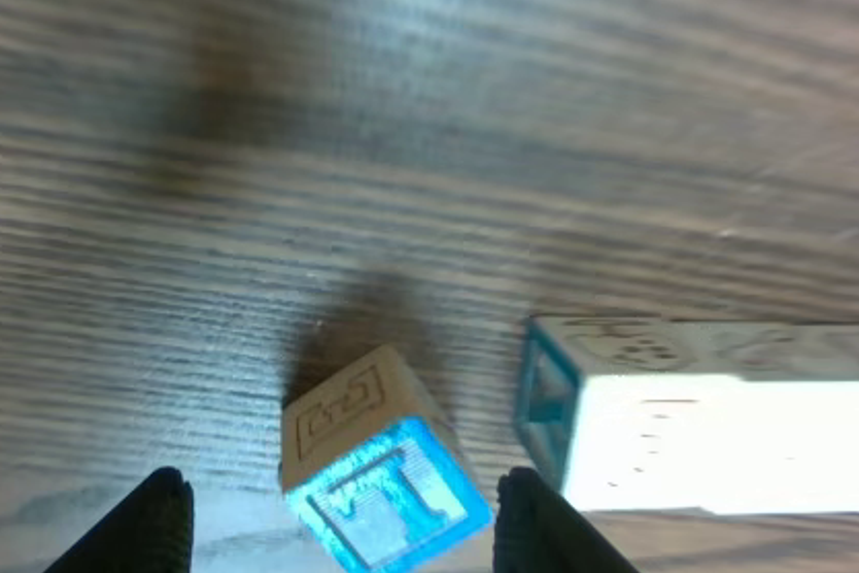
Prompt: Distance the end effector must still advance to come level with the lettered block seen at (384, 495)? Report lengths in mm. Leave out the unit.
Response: 21

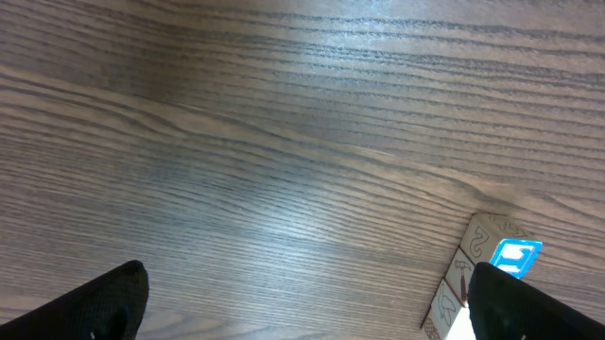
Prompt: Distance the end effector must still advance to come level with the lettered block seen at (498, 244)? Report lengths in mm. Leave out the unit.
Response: 81

